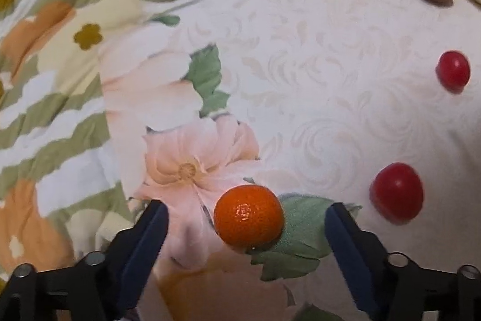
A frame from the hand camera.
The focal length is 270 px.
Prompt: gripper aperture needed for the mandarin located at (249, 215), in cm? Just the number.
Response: 3.6

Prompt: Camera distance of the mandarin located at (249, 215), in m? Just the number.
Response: 0.125

